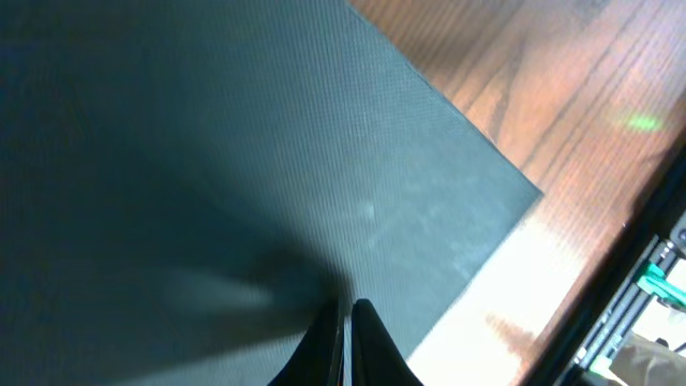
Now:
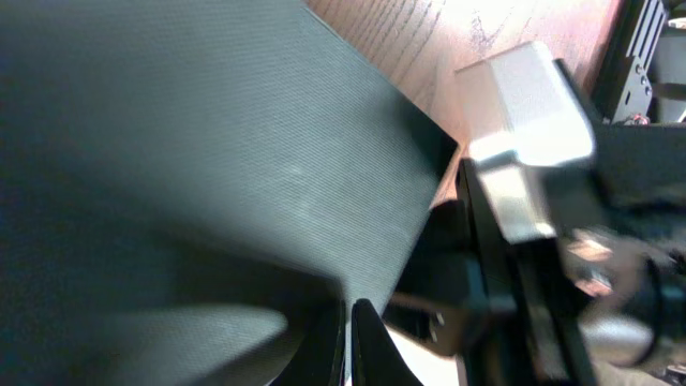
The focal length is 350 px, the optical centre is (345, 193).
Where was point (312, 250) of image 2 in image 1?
[348, 256]
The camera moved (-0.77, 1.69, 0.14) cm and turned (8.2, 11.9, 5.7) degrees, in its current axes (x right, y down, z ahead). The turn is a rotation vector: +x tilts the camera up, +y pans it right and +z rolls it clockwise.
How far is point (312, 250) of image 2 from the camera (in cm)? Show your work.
Same point in image 1: (348, 256)
Lens distortion: small
Corrected for the turn = (348, 256) rotated by (-8.2, -11.9, -5.7) degrees = (282, 314)
Parallax in y = 314 − 250 = 64 px
Pixels from centre = 314 − 193 = 121 px
Depth = (focal length × move down − pixels from centre × move ahead) / parallax = (350 × 1.69 − 121 × 0.14) / 64 = (591.5 − 16.94) / 64 = 574.56 / 64 = 9.0 cm
